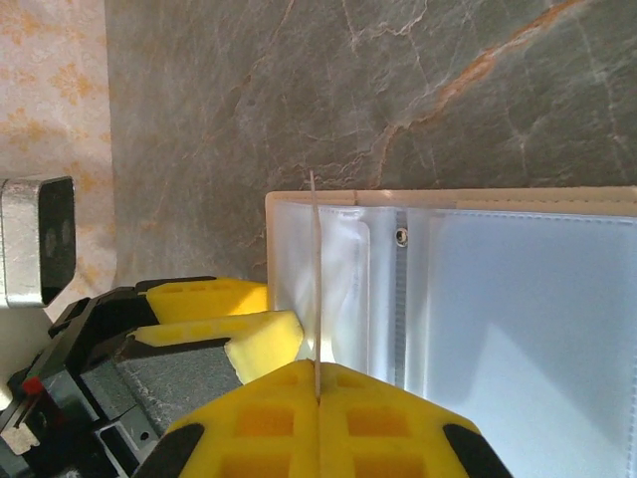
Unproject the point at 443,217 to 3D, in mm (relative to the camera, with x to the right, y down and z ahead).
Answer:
(36, -5, 114)

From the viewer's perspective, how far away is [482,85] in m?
0.109

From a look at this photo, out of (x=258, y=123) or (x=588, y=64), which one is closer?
(x=588, y=64)

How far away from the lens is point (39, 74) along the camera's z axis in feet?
1.766

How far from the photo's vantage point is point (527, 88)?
10.0 centimetres

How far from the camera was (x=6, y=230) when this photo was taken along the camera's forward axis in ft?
0.398

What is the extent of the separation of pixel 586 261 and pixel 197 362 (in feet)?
0.384

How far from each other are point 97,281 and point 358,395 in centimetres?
64.3

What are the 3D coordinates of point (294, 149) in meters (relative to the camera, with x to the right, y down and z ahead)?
(-0.013, -0.041, 0.184)

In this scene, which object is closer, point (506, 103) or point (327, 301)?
point (506, 103)

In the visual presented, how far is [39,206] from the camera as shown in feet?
0.411

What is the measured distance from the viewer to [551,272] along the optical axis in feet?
0.298

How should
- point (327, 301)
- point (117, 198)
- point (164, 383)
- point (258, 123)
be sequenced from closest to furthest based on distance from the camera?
point (164, 383), point (327, 301), point (258, 123), point (117, 198)

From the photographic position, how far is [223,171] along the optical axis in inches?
9.73

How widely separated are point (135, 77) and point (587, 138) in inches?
17.03

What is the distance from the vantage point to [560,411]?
0.091 metres

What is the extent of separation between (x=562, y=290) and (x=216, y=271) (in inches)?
8.59
